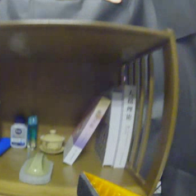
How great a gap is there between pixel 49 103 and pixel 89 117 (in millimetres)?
195

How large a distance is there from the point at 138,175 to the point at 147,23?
102.3 cm

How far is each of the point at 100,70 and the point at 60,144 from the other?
335 mm

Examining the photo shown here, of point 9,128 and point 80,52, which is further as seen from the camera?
point 9,128

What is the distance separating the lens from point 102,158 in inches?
21.02

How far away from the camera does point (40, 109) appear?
62.9 centimetres

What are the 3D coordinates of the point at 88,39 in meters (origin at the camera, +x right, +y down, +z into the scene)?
(-0.014, -0.148, 0.385)

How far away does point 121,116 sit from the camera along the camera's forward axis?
51.1cm

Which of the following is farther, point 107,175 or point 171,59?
point 107,175

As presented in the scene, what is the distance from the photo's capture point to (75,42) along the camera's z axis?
40.8 cm

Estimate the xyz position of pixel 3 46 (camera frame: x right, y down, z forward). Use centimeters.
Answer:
(-23.9, -16.3, 40.9)

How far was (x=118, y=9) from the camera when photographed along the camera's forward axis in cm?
103.4

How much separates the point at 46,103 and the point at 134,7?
943mm

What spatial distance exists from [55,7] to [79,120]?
77.0cm

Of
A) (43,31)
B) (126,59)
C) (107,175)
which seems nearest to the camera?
(43,31)

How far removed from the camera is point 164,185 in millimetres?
891

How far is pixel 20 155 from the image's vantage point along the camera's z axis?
508 mm

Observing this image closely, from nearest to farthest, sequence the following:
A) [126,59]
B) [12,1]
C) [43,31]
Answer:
[43,31] → [126,59] → [12,1]

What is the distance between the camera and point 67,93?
25.47 inches

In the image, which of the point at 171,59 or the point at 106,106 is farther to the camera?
the point at 106,106

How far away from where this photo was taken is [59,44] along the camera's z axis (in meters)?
0.430

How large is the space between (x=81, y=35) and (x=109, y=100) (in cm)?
23.3

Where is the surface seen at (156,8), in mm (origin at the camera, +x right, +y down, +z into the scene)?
(476, -688, 1051)
